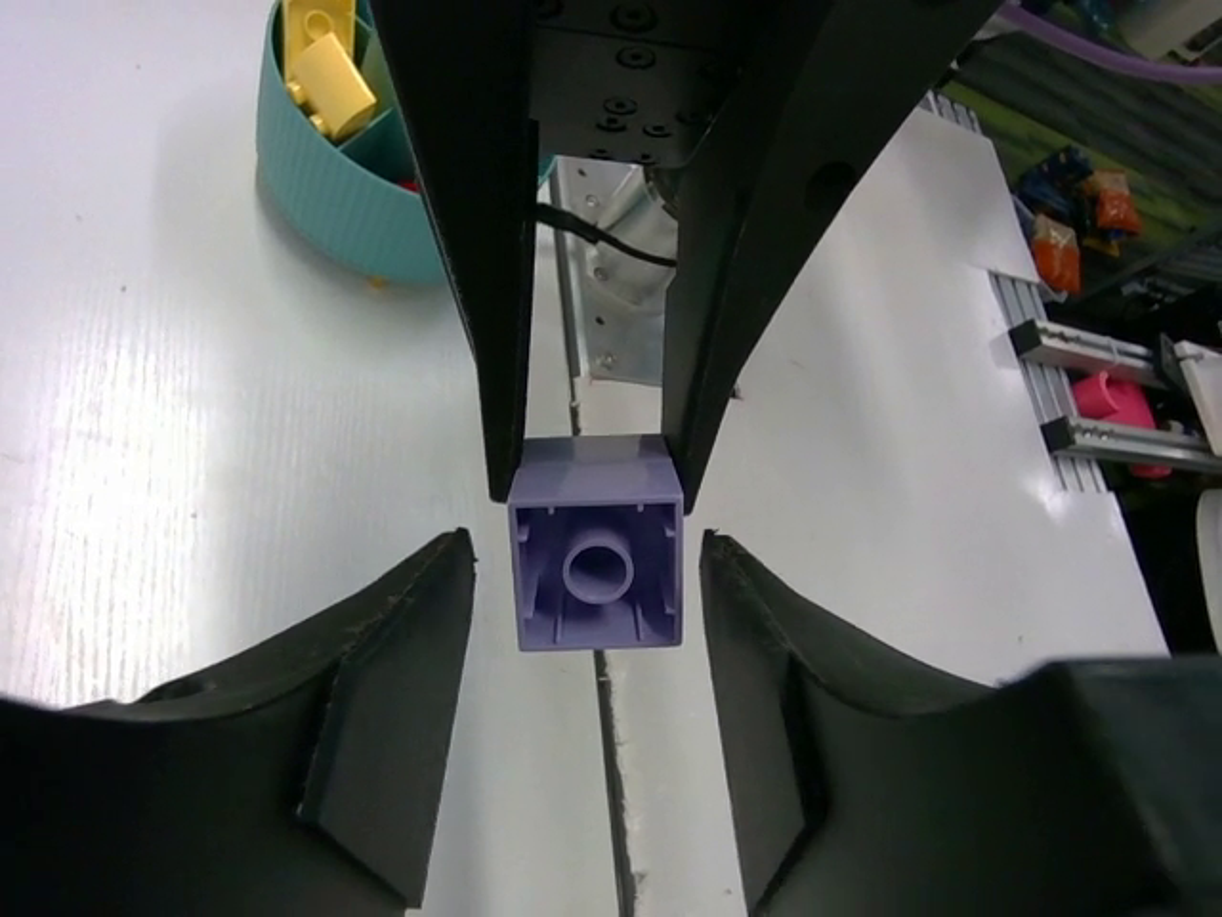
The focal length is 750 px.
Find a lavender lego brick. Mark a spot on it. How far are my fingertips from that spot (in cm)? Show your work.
Where the fingertips would meet: pixel (584, 553), depth ~ 14.9 cm
Lavender lego brick: pixel (596, 501), depth ~ 13.7 cm
Ahead = object depth - fingertip depth = 13.7 - 14.9 = -1.2 cm
Right of the fingertips ~ 0.3 cm
Down from the fingertips ~ -1.1 cm
Total distance = sqrt(ahead**2 + right**2 + down**2) = sqrt((-1.2)**2 + 0.3**2 + (-1.1)**2) = 1.7 cm
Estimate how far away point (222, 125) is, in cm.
41.3
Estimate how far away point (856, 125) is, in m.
0.109
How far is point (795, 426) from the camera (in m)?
0.551
